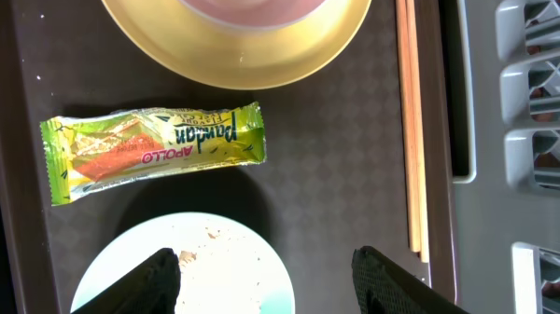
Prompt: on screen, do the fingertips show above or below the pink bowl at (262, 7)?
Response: Below.

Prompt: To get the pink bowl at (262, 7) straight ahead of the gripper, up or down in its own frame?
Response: Up.

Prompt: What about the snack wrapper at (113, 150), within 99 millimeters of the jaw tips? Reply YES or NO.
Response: NO.

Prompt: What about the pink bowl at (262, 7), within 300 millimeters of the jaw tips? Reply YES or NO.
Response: YES.

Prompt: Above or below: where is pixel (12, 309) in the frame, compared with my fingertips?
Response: Below.

